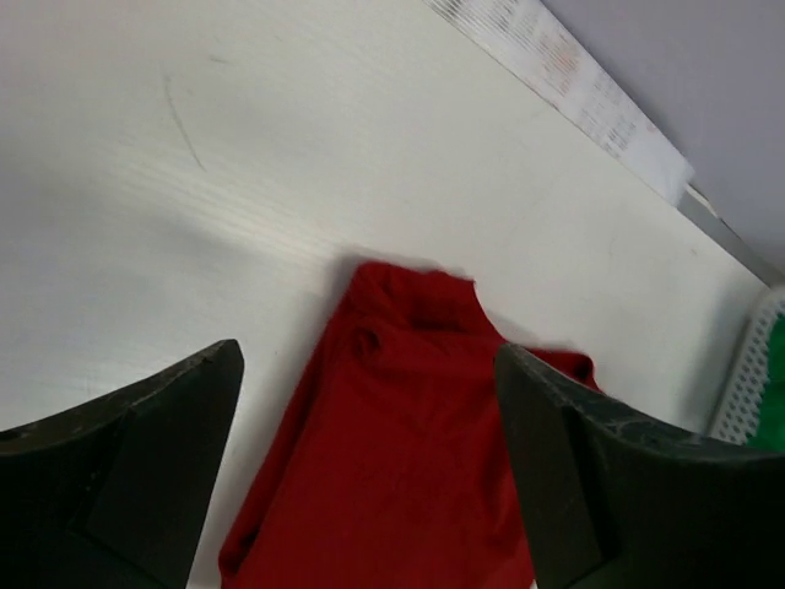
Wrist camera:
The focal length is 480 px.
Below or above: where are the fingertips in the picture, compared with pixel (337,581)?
Above.

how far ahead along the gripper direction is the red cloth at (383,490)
Approximately 1.5 cm.

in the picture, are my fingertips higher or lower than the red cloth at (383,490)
Higher.

